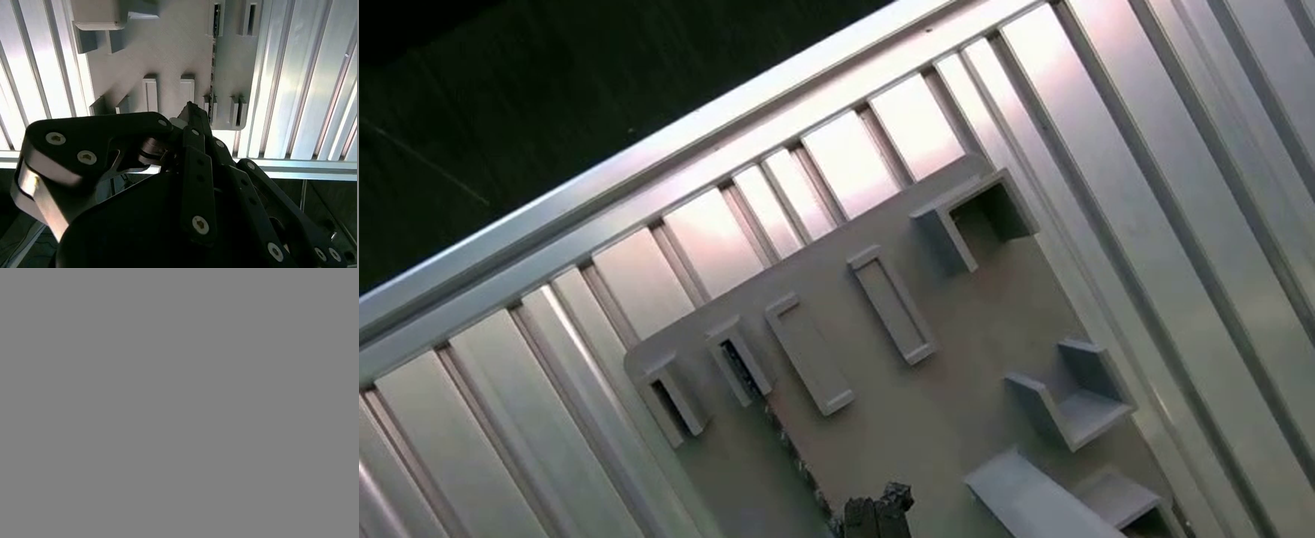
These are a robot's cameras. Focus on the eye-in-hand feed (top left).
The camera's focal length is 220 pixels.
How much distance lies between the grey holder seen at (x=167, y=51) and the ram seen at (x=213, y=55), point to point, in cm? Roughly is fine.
Roughly 6 cm.
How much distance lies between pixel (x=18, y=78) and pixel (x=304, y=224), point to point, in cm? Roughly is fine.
Roughly 36 cm.
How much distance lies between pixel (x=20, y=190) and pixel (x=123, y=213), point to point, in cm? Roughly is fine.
Roughly 5 cm.
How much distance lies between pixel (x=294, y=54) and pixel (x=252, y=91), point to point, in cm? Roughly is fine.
Roughly 6 cm.
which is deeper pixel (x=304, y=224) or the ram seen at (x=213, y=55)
That's the ram seen at (x=213, y=55).
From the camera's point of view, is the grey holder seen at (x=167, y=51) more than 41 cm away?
nope
